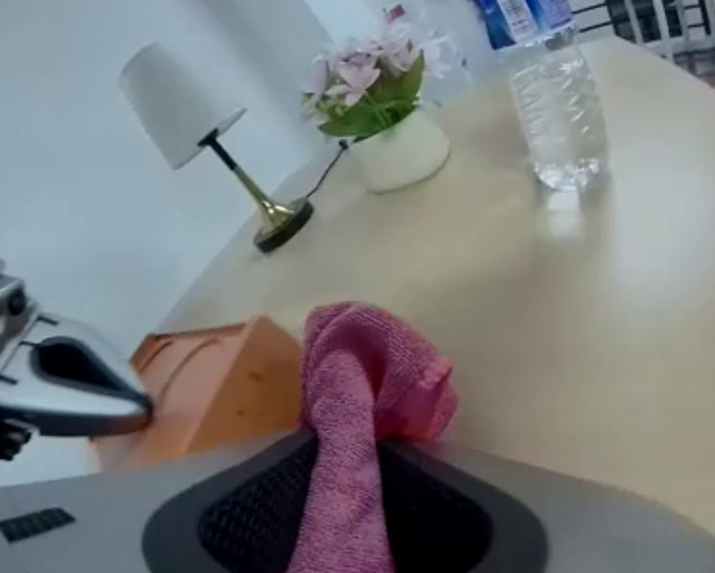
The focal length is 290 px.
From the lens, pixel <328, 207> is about 48.5 centimeters away.
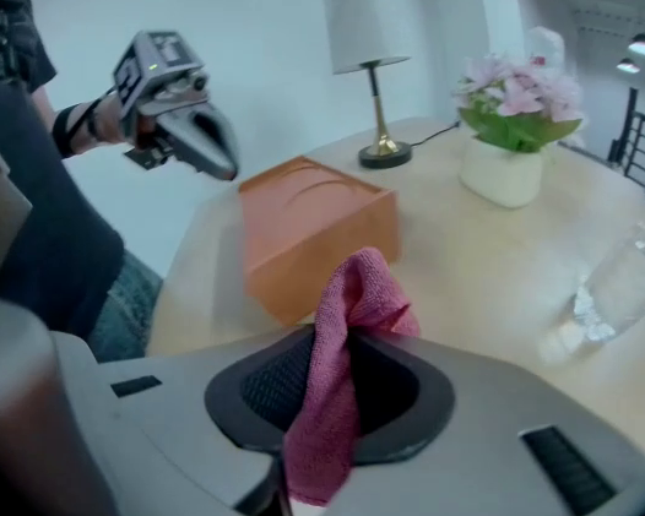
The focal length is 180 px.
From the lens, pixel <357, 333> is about 9.7 centimeters away.
